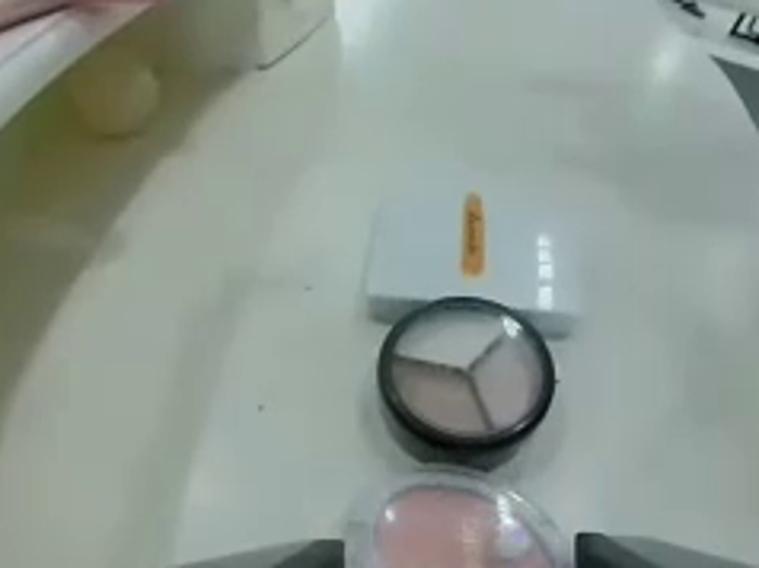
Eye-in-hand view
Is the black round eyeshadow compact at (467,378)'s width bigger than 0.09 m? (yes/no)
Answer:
no
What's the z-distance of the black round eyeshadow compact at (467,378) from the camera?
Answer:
roughly 129 mm
